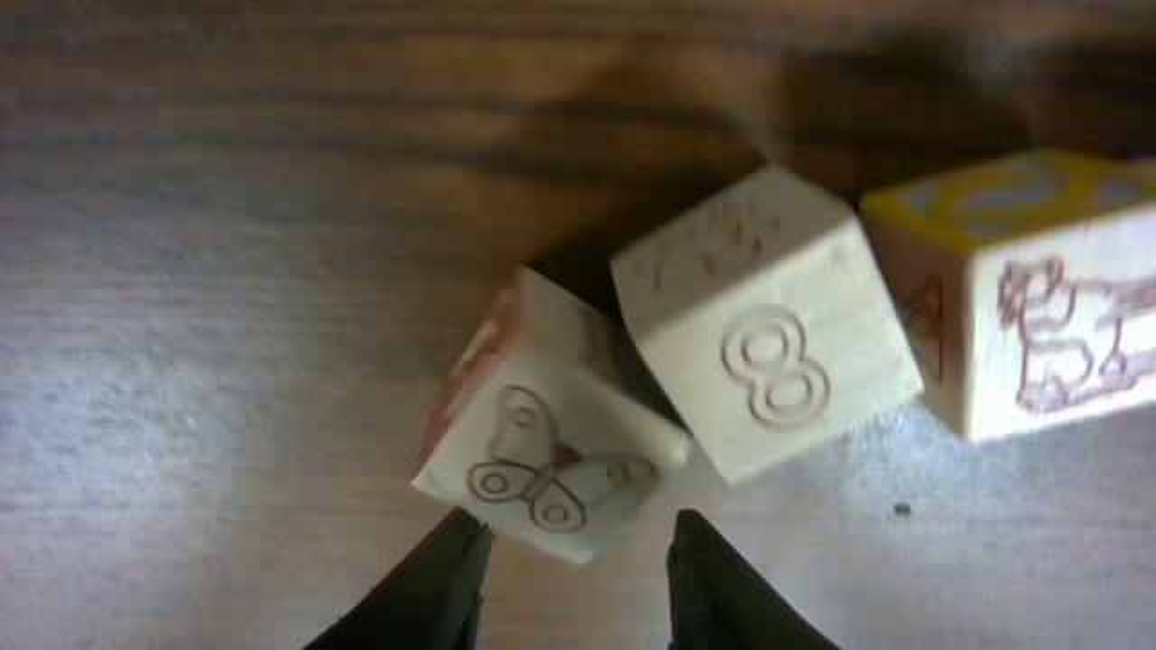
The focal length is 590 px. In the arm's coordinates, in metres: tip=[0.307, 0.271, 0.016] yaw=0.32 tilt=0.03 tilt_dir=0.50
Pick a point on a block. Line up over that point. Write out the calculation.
Block: pixel (764, 325)
Where the gripper would land: (571, 538)
Offset right in the image ≈ 0.024 m
Offset up in the image ≈ 0.040 m
Image right, in the arm's axes = (cos(yaw), sin(yaw)) = (cos(0.32), sin(0.32)) = (0.949, 0.315)
Image up, in the arm's axes = (-sin(yaw), cos(yaw)) = (-0.315, 0.949)
Move = offset right × image right + offset up × image up = 0.024 × (0.949, 0.315) + 0.040 × (-0.315, 0.949) = (0.010, 0.046) m
Target = tip + move = (0.307, 0.271) + (0.010, 0.046) = (0.317, 0.317) m
Length of the move = √(0.010² + 0.046²) = 0.047 m
Lined up before moving (within 0.02 m)? 0.047 ≥ 0.02, so no
